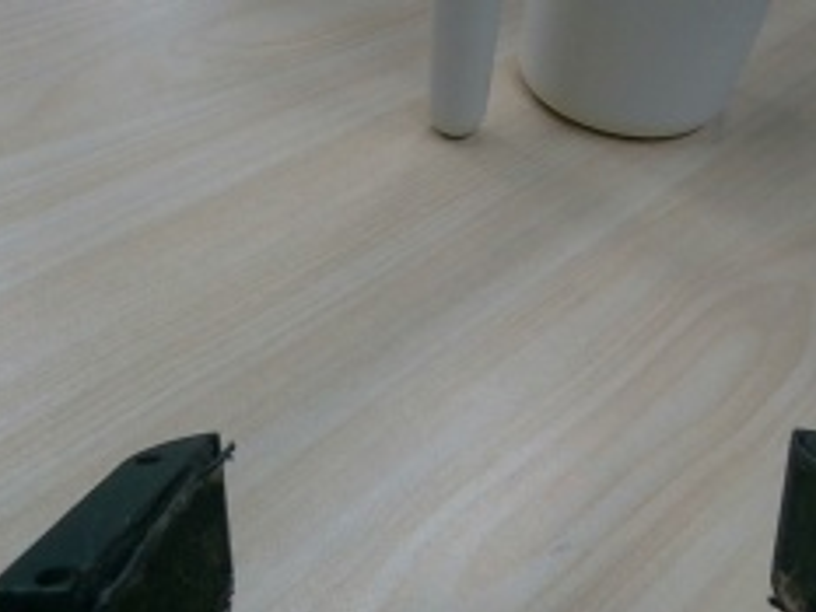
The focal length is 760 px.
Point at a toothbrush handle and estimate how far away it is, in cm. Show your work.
Position in the image: (464, 71)
Opposite edges: (433, 64), (492, 72)
Size in the image = sqrt((492 - 433)^2 + (72 - 64)^2) = 60 px
Real size: about 1.7 cm
Depth = focal length * real size / size in the image = 760 * 1.7 / 60 = 21.5 cm
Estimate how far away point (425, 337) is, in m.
0.176
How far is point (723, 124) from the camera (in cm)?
24.9
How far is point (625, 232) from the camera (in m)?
0.207
